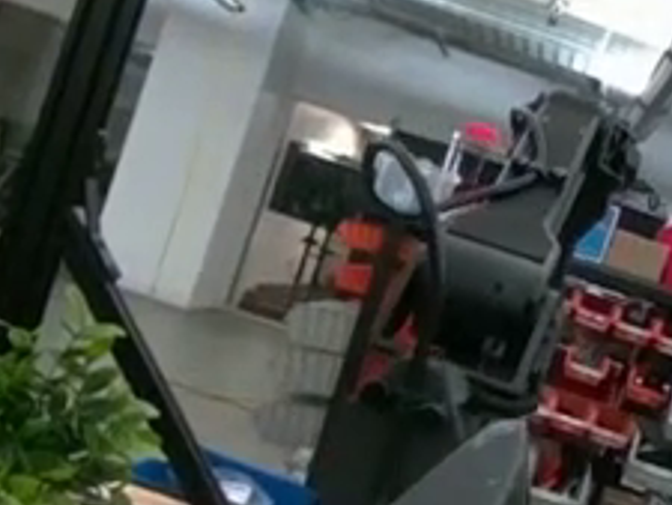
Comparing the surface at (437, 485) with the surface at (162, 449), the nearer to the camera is the surface at (437, 485).
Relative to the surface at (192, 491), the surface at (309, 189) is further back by 14.7 ft.
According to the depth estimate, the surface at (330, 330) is 11.3 ft from the camera.
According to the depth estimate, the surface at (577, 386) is 8.5 ft from the camera.
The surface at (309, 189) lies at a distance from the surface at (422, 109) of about 2.5 ft.
